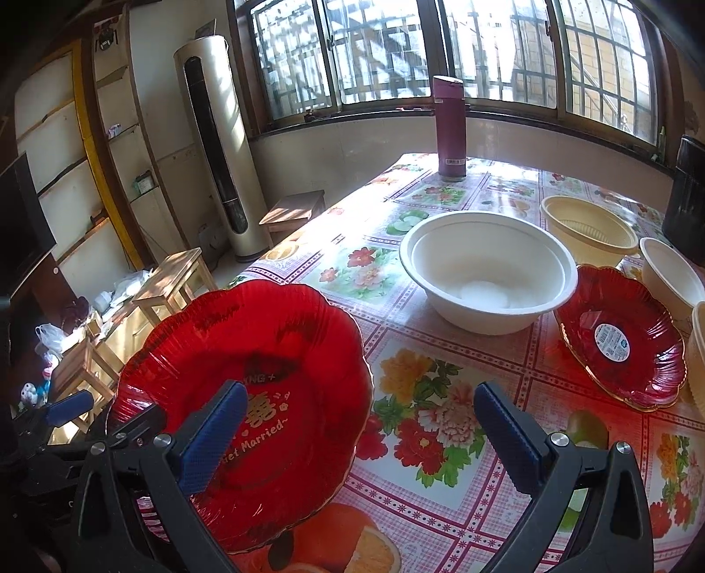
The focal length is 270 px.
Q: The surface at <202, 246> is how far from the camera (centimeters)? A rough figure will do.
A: 181 centimeters or so.
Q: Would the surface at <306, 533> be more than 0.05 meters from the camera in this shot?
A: yes
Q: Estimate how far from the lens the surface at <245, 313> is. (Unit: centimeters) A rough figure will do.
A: Looks like 22 centimeters.
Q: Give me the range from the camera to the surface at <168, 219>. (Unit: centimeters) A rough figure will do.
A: It's roughly 147 centimeters from the lens.
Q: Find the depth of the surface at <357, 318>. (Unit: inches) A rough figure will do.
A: Its depth is about 9 inches.
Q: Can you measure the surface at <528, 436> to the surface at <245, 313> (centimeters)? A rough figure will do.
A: Best guess: 22 centimeters.
